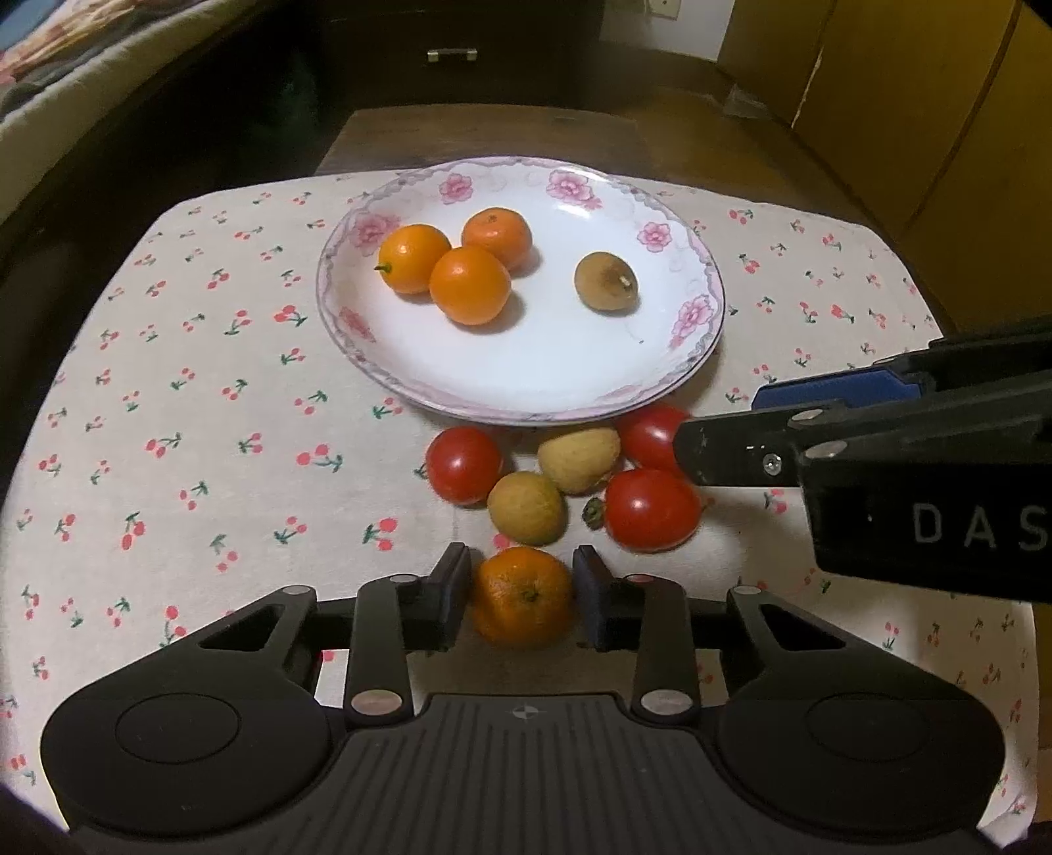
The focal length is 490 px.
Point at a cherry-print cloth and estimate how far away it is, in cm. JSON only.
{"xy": [198, 408], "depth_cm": 19.2}
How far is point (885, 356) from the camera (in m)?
0.244
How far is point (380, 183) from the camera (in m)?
0.279
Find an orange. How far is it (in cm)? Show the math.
Location: (523, 597)
Edge pixels: (521, 648), (527, 547)
Size in pixels = √((527 − 521)² + (648 − 547)²) = 101 px
Actual size ≈ 3.1 cm
Distance = focal length × actual size / size in pixels = 490 × 3.1 / 101 = 15.0 cm
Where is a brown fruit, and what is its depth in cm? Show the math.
Location: (607, 281)
Edge pixels: (574, 283), (637, 283)
Size in pixels = 637 − 574 = 63 px
Actual size ≈ 2.9 cm
Distance = focal length × actual size / size in pixels = 490 × 2.9 / 63 = 22.6 cm
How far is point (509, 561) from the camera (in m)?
0.146
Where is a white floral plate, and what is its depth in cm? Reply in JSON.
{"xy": [559, 369], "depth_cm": 21.1}
